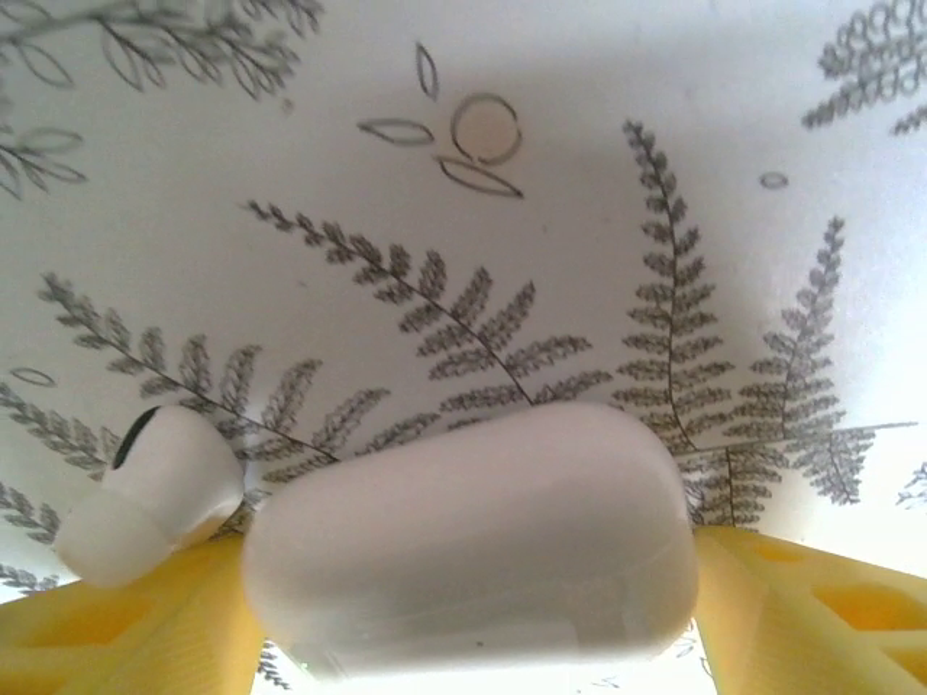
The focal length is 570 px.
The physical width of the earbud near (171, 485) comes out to 1.5 cm.
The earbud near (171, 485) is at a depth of 7.6 cm.
